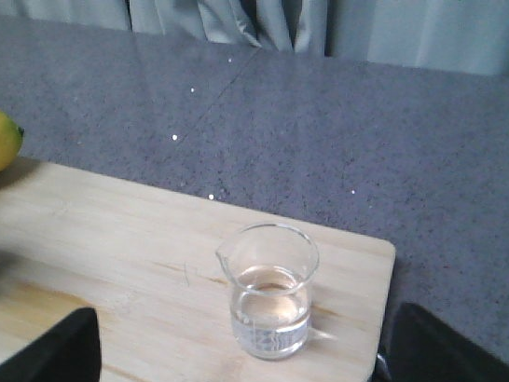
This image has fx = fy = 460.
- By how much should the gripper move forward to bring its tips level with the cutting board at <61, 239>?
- Approximately 20.1 cm
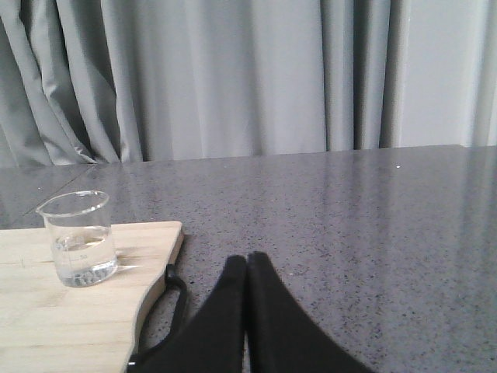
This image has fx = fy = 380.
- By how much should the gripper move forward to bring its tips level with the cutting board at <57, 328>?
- Approximately 9.8 cm
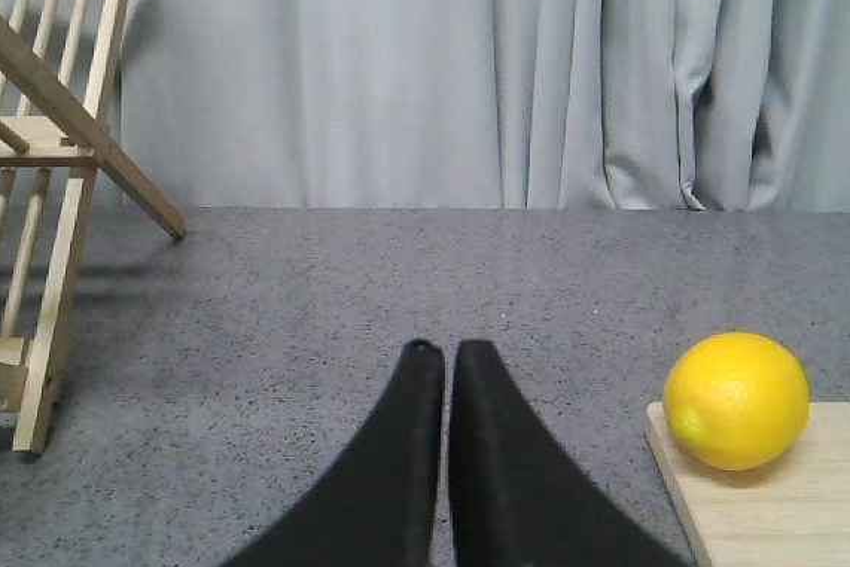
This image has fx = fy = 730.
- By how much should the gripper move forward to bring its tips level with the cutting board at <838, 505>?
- Approximately 19.1 cm
